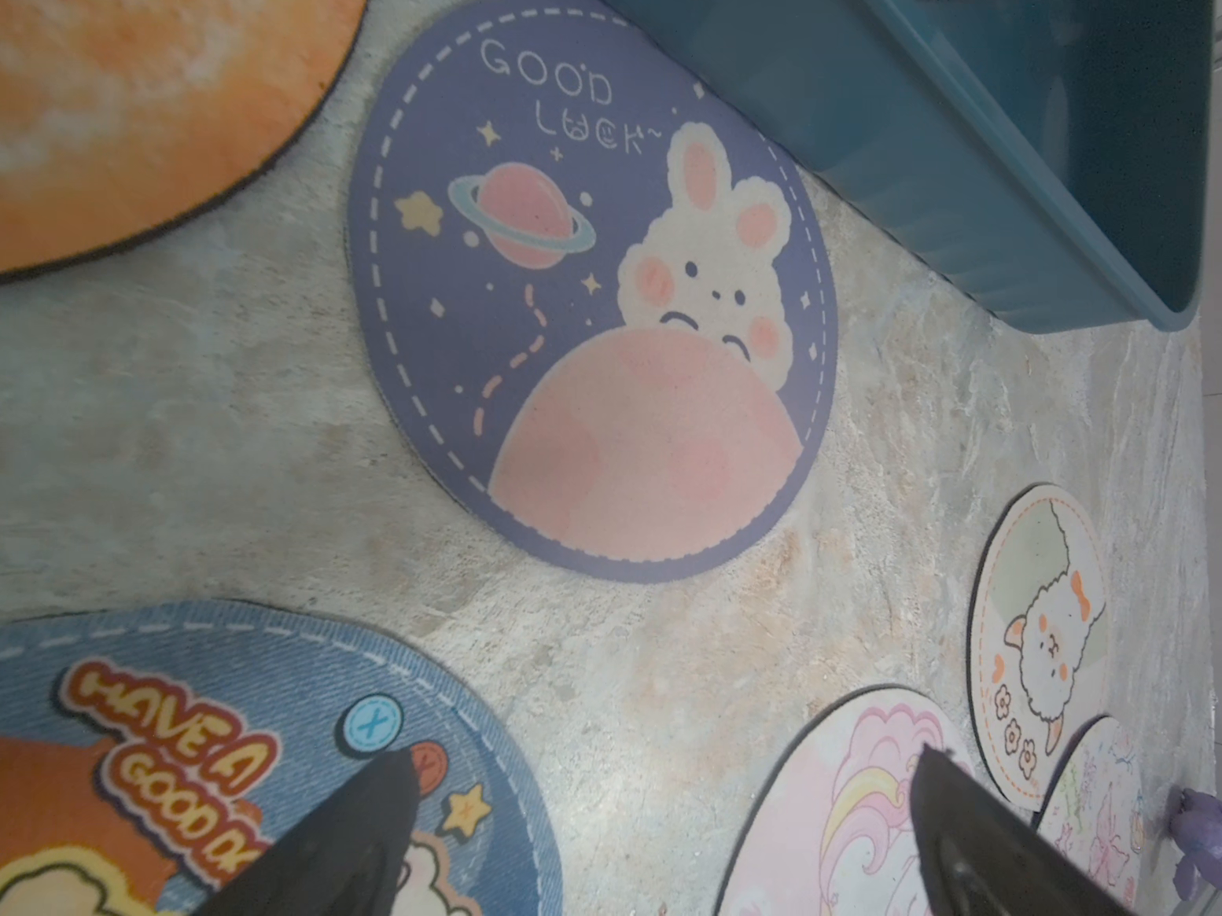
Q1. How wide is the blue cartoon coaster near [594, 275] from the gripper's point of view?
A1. 0.173 meters.

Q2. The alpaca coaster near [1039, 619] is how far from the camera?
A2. 0.309 meters.

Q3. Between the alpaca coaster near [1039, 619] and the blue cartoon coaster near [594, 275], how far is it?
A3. 0.314 meters.

